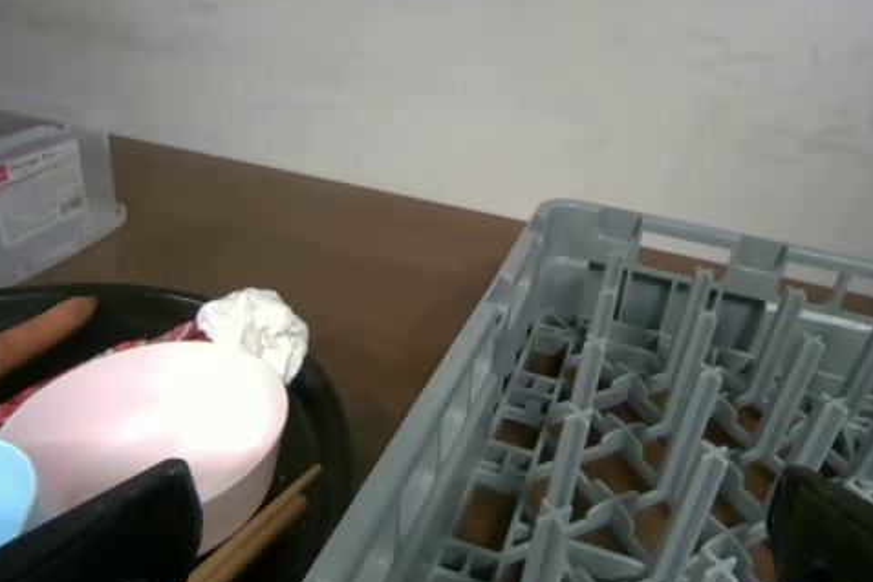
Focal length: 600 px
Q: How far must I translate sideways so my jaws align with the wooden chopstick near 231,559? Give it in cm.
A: Left: 10.4cm.
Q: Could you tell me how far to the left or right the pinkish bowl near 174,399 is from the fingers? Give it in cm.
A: Left: 16.2cm.
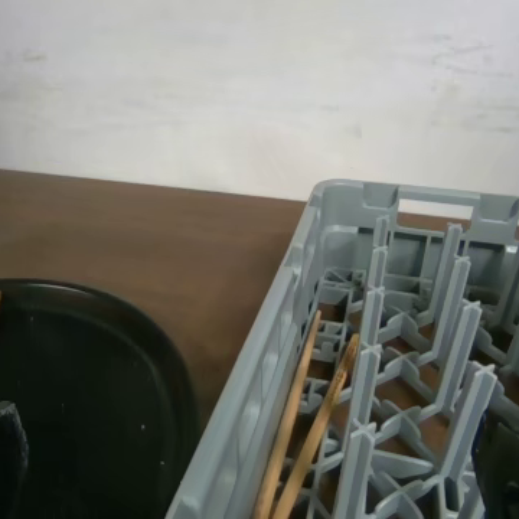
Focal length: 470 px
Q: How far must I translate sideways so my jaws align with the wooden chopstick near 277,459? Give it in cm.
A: Right: 1.9cm.
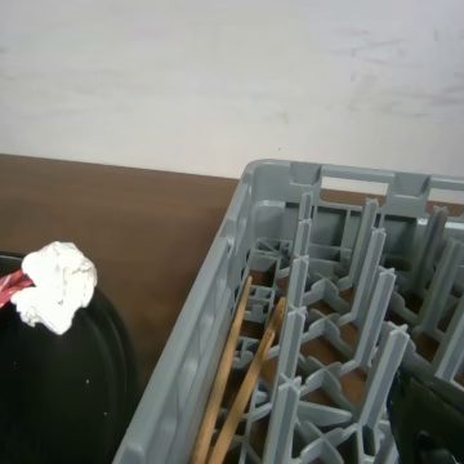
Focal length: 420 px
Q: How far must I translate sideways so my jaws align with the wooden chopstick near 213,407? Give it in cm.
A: Right: 1.9cm.
